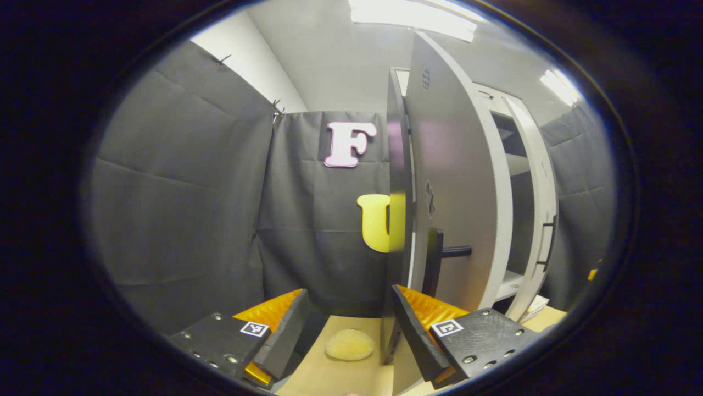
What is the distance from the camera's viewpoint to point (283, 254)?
2.557 ft

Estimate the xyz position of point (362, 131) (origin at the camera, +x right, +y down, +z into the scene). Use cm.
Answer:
(6.6, -46.2, 97.8)

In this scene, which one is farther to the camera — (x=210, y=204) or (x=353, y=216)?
(x=353, y=216)

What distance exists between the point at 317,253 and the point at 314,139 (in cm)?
70.6

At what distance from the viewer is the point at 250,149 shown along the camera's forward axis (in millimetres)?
764

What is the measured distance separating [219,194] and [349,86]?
9.462ft

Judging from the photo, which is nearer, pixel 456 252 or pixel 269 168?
pixel 456 252

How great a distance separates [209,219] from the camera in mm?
499

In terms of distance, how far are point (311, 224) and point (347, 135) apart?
1.982 ft

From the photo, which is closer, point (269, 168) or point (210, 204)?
point (210, 204)

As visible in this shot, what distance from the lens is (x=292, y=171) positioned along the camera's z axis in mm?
886

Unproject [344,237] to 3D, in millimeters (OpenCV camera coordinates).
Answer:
(-35, 201, 798)

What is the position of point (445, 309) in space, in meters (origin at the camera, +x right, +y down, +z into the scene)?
(0.067, 0.089, 0.088)

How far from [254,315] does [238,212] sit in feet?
2.419

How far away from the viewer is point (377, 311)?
0.709 meters

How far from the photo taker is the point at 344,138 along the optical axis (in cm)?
95.6

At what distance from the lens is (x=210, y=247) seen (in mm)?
478

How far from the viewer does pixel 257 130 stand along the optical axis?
818 millimetres

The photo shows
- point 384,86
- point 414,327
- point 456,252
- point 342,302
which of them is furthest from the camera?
point 384,86

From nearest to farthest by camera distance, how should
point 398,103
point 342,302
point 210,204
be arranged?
1. point 398,103
2. point 210,204
3. point 342,302

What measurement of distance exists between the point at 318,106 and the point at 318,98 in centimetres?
26.7

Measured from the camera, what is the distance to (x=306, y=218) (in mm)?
823

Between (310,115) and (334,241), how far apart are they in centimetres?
89.9
